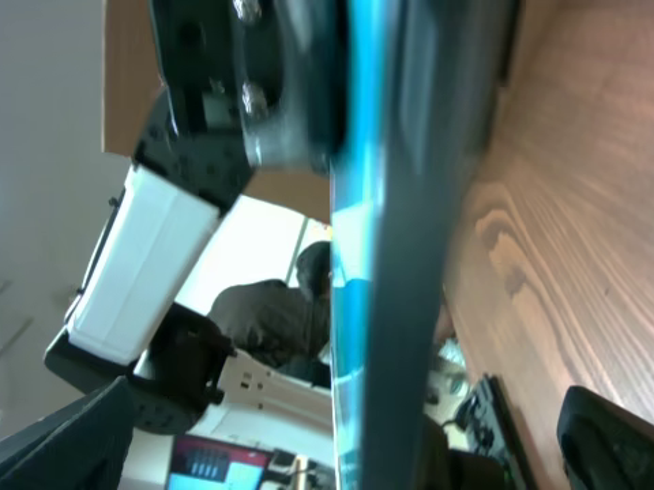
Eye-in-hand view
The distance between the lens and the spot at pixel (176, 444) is 5.3 feet.
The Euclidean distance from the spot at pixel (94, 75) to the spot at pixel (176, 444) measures 6.9 feet.
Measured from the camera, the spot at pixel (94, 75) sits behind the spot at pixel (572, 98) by 6.6 feet.
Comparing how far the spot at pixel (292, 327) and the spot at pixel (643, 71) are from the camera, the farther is the spot at pixel (292, 327).
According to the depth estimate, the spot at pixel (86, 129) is 8.9 feet from the camera.
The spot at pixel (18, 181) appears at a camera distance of 9.2 feet.
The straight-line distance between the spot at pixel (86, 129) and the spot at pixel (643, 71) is 9.5 feet.
